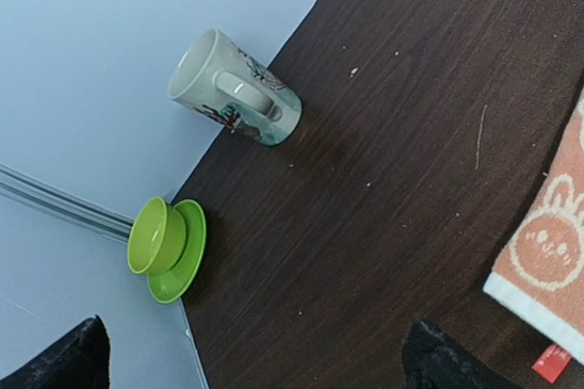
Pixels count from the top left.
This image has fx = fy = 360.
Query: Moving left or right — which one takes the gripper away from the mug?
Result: right
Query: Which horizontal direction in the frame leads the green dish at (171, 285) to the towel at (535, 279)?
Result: right
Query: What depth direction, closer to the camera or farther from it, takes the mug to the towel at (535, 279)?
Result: closer
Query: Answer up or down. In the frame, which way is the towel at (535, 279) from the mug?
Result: down
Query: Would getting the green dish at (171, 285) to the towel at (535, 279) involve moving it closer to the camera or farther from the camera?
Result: closer
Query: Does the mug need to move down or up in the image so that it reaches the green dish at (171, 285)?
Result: down
